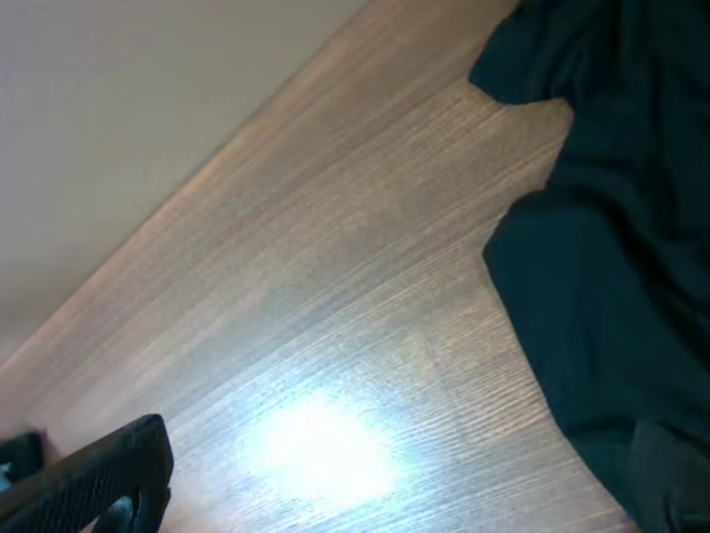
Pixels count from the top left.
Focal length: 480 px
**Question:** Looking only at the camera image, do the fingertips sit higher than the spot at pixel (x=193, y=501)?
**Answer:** yes

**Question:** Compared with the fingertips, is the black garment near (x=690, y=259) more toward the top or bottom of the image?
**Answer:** top

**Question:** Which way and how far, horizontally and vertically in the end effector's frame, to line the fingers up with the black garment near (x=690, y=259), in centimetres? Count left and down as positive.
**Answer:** [-16, 4]

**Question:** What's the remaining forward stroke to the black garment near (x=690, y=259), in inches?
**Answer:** 7

